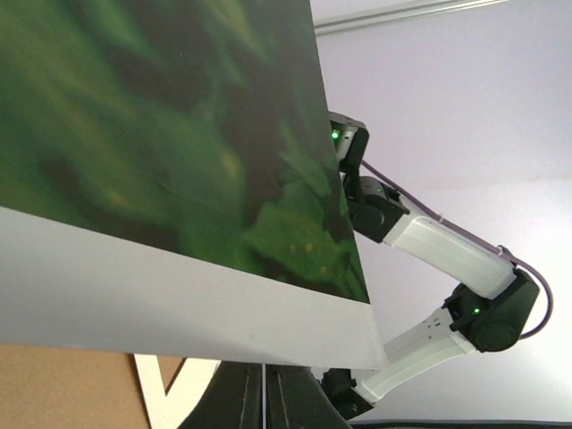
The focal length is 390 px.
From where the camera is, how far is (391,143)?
3.169 ft

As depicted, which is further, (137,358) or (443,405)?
(443,405)

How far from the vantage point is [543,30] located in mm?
908

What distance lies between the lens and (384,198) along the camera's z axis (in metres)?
0.49

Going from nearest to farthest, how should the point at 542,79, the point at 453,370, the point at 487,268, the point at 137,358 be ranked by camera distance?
the point at 137,358, the point at 487,268, the point at 542,79, the point at 453,370

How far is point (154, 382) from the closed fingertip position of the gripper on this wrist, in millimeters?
197

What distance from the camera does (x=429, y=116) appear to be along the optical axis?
3.125 ft

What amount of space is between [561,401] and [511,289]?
66.2cm

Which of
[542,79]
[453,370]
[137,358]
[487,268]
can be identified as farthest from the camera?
[453,370]

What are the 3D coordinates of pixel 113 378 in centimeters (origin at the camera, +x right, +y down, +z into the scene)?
(-9.8, 9.3, 21.2)

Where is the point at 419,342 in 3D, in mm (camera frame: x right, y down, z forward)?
(202, 196, 607)

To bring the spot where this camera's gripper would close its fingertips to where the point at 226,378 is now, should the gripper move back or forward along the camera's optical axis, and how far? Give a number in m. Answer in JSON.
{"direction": "back", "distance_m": 0.028}

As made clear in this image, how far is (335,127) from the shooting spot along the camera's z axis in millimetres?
464

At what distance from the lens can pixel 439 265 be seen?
53.9 cm

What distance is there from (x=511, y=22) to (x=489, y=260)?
67.6 cm

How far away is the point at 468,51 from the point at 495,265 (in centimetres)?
62.1

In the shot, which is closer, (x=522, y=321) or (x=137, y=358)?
(x=137, y=358)

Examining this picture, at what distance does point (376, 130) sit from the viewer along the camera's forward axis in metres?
0.97

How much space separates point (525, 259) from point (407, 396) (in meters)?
0.44

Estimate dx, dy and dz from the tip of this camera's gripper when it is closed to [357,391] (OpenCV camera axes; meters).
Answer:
(0.123, 0.257, 0.552)

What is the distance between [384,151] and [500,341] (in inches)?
21.00

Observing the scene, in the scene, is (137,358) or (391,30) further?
(391,30)

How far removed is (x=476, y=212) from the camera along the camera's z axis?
3.142 feet

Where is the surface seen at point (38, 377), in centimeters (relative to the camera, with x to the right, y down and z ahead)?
(-10.8, 7.1, 15.9)

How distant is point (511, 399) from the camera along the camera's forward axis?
38.39 inches

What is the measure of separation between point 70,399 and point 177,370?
0.12 meters

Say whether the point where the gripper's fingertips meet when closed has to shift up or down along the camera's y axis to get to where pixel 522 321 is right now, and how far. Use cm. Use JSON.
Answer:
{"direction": "down", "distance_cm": 10.7}
